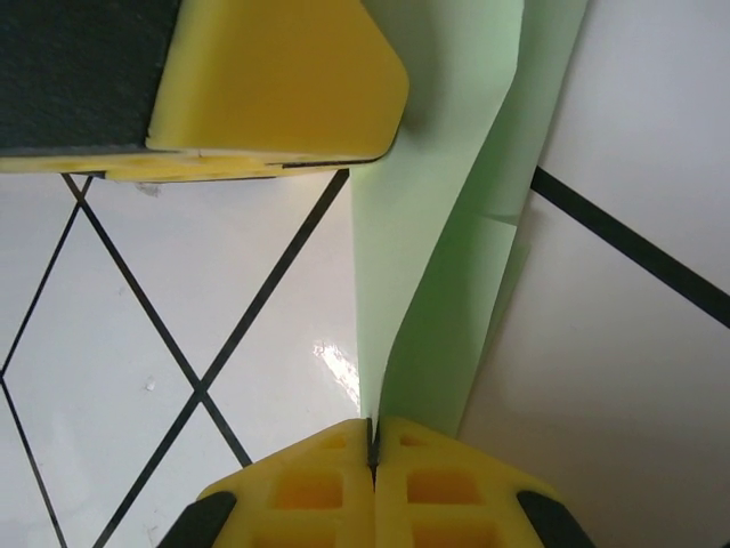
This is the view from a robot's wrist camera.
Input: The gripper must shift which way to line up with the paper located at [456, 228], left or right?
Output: right
